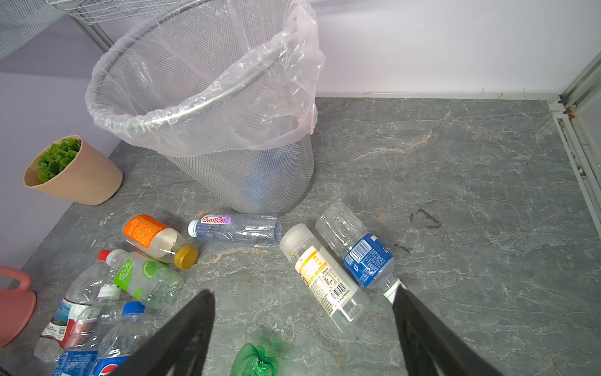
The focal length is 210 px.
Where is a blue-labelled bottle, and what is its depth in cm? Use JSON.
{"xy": [361, 257], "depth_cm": 30.5}
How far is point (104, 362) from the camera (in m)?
0.312
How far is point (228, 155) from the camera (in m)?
0.252
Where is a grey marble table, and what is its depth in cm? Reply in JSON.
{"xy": [455, 195], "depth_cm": 38.2}
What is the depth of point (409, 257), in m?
0.348
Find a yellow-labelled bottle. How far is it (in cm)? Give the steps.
Position in the image: (325, 279)
Edge pixels: (308, 286), (338, 263)
Apparent size = sqrt((338 - 308)^2 + (286 - 263)^2) = 38 px
Actual size ≈ 5.6 cm
Depth = focal length * actual size / apparent size = 210 * 5.6 / 38 = 30.9 cm
